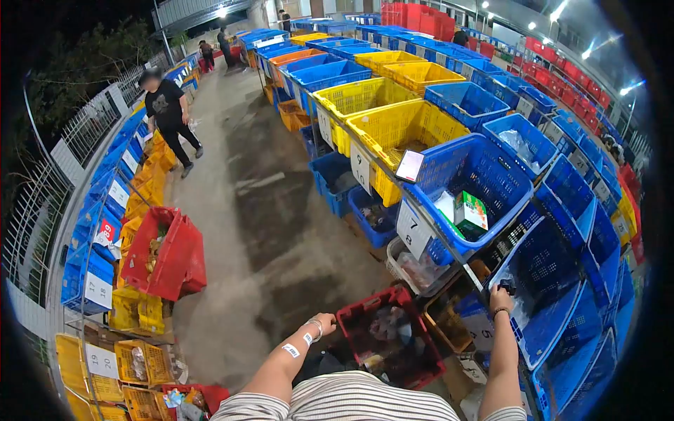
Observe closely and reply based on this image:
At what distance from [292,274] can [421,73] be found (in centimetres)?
188.5

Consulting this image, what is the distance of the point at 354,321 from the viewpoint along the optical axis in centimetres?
111.4

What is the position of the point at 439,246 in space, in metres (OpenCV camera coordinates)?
(0.409, 0.144, 0.714)

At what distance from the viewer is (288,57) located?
1.900 meters

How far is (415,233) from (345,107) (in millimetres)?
993

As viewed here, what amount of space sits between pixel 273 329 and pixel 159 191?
2063 mm

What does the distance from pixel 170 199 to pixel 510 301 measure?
2.905 meters

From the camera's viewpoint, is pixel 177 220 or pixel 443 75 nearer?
pixel 177 220

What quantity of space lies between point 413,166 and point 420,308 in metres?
0.782

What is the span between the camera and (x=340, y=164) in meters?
1.719

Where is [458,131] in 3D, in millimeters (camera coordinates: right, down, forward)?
(695, -406, 953)

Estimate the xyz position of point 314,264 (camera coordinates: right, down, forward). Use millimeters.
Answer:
(-103, 414, 1530)

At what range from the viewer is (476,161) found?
0.932 metres

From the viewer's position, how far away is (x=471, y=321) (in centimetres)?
63.5

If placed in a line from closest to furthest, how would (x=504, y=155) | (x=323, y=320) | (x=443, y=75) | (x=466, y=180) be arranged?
(x=323, y=320)
(x=504, y=155)
(x=466, y=180)
(x=443, y=75)

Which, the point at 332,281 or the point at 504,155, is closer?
the point at 504,155

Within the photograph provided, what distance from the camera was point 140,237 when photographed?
41.43 inches

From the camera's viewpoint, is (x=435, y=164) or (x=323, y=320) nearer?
(x=323, y=320)

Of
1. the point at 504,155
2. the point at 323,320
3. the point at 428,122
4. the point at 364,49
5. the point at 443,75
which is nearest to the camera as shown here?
the point at 323,320

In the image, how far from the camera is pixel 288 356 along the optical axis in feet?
1.189

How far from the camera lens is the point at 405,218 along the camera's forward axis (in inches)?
32.60

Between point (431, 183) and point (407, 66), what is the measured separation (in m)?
1.084

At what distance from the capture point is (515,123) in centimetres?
89.7
